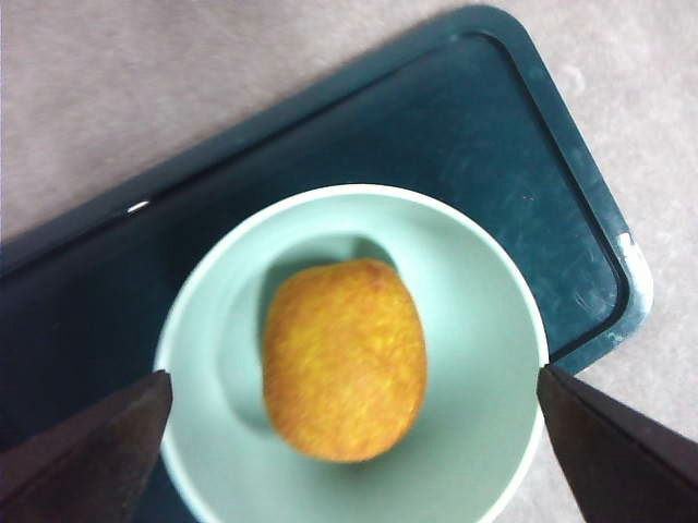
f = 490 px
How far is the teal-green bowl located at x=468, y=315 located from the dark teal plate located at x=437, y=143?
~7.8 centimetres.

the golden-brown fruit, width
~5.8 centimetres.

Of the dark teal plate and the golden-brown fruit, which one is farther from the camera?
The dark teal plate.

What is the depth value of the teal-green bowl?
~18.7 centimetres.

